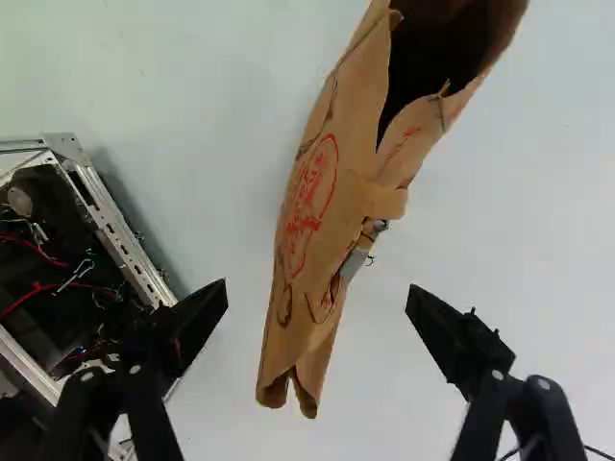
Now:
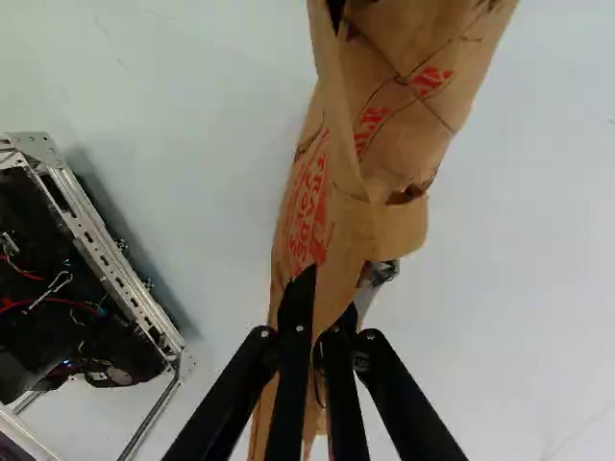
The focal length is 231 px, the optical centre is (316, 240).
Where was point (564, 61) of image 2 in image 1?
[529, 75]
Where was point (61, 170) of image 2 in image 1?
[87, 168]
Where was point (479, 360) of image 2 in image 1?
hidden
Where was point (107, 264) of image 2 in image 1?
[126, 253]
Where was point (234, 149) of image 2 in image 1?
[243, 150]
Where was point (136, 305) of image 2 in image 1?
[152, 291]
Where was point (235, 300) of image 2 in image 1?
[241, 288]
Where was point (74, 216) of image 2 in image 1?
[98, 209]
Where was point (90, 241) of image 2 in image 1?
[112, 232]
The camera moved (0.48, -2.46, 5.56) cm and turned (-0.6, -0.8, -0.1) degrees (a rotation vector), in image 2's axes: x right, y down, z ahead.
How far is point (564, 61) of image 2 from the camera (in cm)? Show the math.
In image 1: (529, 75)
Lens distortion: too large to triangulate
Depth by eye ≈ 33.0 cm
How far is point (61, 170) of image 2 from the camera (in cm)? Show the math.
In image 1: (87, 168)
Lens distortion: too large to triangulate
Depth by eye ≈ 39.8 cm
